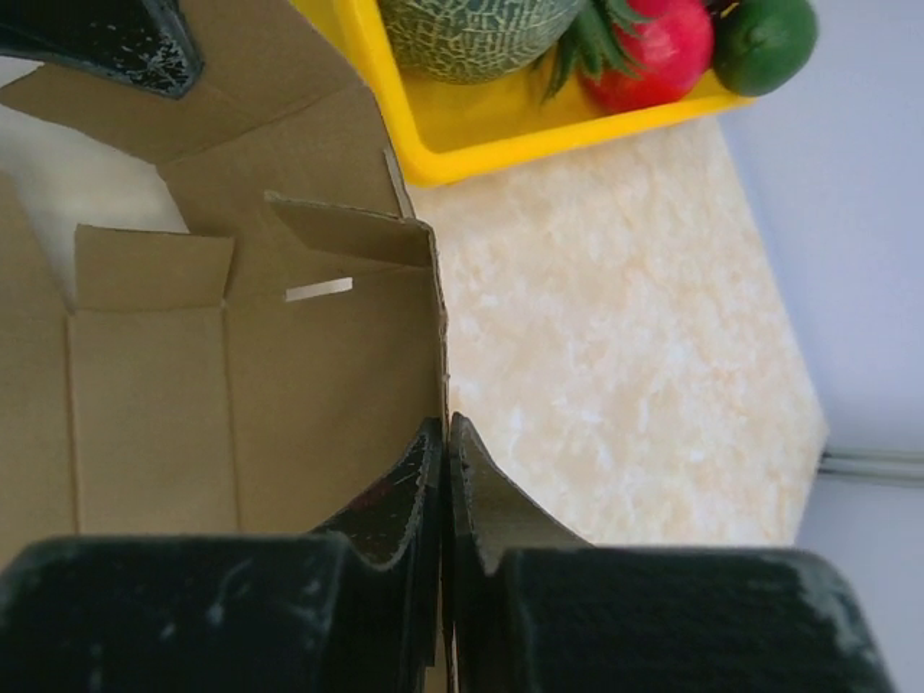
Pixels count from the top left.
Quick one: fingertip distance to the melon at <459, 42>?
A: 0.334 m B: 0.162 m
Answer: B
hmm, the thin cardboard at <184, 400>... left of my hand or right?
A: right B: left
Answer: B
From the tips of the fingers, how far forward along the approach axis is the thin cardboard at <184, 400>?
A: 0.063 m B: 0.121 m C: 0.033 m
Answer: C
